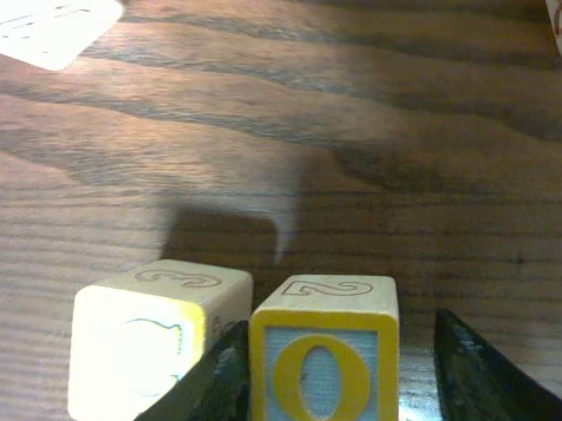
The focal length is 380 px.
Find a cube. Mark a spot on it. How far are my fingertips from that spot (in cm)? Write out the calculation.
Where the fingertips would meet: pixel (332, 350), depth ~ 9.5 cm
Cube: pixel (322, 331), depth ~ 7.5 cm
Ahead = object depth - fingertip depth = 7.5 - 9.5 = -2.0 cm
Right of the fingertips ~ -0.2 cm
Down from the fingertips ~ -1.1 cm
Straight-line distance = sqrt(ahead**2 + right**2 + down**2) = sqrt((-2.0)**2 + (-0.2)**2 + (-1.1)**2) = 2.3 cm
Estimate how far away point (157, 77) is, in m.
0.108
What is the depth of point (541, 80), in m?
0.095
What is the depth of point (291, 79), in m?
0.103
